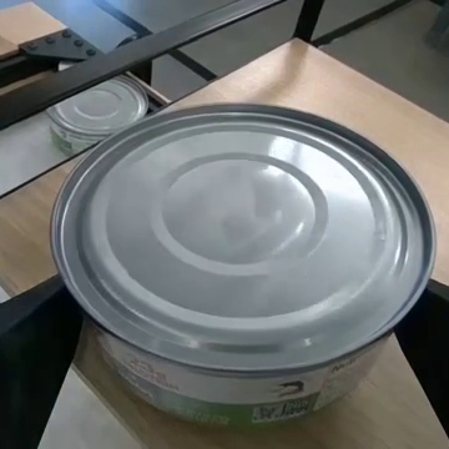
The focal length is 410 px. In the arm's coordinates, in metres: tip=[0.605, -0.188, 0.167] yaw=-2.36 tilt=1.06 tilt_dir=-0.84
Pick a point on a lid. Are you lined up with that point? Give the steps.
Lid: pixel (243, 243)
Spot straight below the gripper: (245, 292)
Error right in the image ≈ -0.004 m
Error up in the image ≈ 0.002 m
Image right, in the arm's axes = (cos(yaw), sin(yaw)) = (cos(-2.36), sin(-2.36)) = (-0.710, -0.704)
Image up, in the arm's axes = (-sin(yaw), cos(yaw)) = (0.704, -0.710)
Move = error right · image right + error up · image up = -0.004 · (-0.710, -0.704) + 0.002 · (0.704, -0.710) = (0.004, 0.001) m
New position = tip + move = (0.605, -0.188) + (0.004, 0.001) = (0.609, -0.187) m
Distance to move = √(0.004² + 0.001²) = 0.004 m
Lined up (within 0.02 m)? 0.004 < 0.02, so yes
